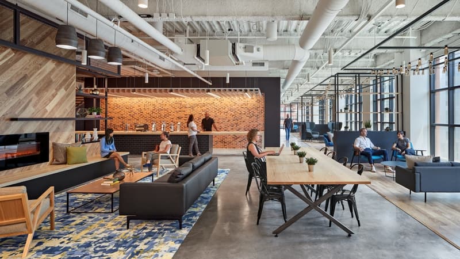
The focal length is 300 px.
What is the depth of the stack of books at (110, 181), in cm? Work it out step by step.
Edge pixels: (101, 183), (119, 182)
Actual span ≈ 31.8 cm
Apparent span = sqrt((119 - 101)^2 + (183 - 182)^2) = 18 px
Distance = focal length * actual span / apparent span = 300 * 31.8 / 18 = 530.0 cm
